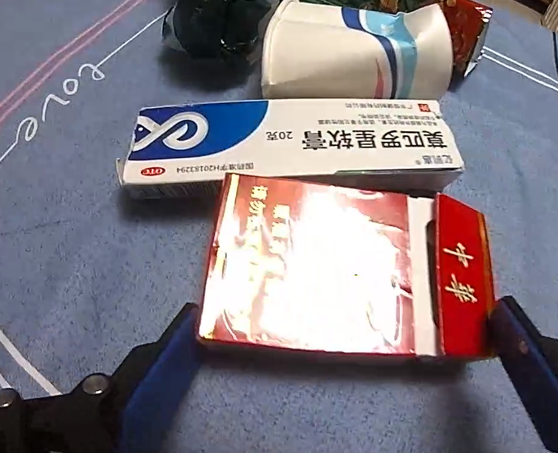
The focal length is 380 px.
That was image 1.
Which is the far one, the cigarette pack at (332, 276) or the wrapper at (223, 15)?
wrapper
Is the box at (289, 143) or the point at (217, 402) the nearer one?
point at (217, 402)
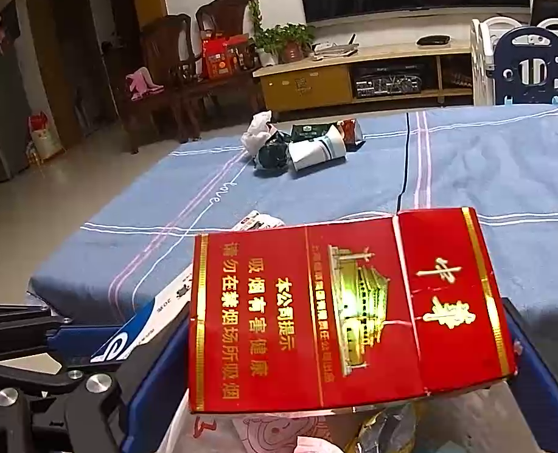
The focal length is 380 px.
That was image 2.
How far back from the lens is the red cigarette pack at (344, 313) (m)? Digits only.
0.096
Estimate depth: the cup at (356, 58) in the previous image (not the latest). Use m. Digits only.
0.146
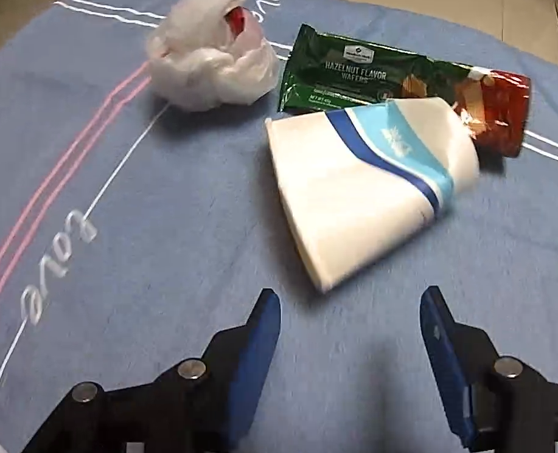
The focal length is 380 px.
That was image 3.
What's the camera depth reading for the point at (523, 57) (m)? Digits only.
0.231
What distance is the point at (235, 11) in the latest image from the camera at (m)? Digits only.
0.173
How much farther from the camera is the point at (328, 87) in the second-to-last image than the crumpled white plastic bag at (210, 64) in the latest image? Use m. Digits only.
2.161
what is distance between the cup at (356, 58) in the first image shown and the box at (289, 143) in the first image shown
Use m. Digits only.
0.051
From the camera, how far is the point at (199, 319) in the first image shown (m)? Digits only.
0.105
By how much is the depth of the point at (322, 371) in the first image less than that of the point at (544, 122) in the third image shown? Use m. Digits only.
0.080
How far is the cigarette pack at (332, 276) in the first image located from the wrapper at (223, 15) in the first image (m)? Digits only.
0.130
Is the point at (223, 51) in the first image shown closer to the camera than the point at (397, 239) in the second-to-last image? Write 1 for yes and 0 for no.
0
